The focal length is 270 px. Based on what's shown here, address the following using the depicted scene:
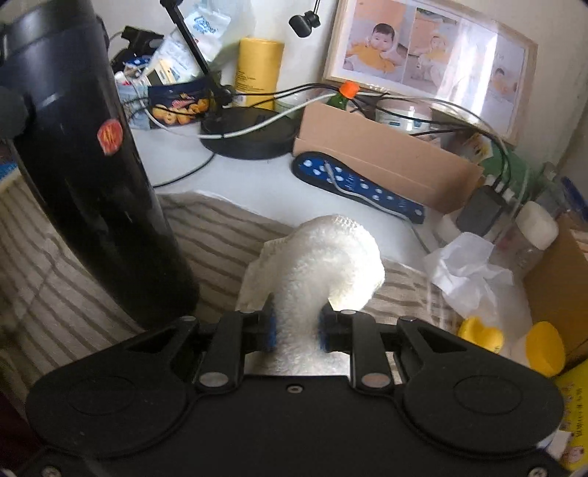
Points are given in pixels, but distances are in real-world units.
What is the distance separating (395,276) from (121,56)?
2.093 feet

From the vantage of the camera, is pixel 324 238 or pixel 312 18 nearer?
pixel 324 238

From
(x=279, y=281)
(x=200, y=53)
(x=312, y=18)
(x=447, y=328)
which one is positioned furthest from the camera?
(x=200, y=53)

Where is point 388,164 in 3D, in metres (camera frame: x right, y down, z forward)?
(0.132, -0.104, 0.363)

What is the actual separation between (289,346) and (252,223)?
7.64 inches

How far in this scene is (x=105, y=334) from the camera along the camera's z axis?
16.7 cm

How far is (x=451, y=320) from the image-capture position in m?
0.236

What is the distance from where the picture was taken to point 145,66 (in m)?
0.367

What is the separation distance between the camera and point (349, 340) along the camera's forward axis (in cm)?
9.2

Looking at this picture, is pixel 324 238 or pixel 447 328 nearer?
pixel 324 238

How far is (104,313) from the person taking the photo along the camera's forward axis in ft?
0.586

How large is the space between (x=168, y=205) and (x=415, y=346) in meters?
0.271

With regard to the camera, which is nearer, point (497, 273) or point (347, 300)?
point (347, 300)

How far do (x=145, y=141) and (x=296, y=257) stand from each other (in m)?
0.379

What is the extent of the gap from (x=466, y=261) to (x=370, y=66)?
35.4 centimetres

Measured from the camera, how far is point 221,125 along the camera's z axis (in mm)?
385

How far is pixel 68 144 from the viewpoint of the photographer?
0.076 m

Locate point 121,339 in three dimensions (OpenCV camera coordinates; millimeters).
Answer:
(-133, 78, 169)

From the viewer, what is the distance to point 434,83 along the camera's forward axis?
0.369 metres

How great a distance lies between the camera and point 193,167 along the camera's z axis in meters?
0.341

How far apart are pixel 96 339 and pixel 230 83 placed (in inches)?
20.13

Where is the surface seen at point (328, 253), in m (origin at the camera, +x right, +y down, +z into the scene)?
(0.016, 0.008, 0.135)

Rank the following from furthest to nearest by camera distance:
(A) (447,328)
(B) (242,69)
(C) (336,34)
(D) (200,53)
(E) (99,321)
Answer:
(B) (242,69) > (C) (336,34) > (D) (200,53) > (A) (447,328) > (E) (99,321)
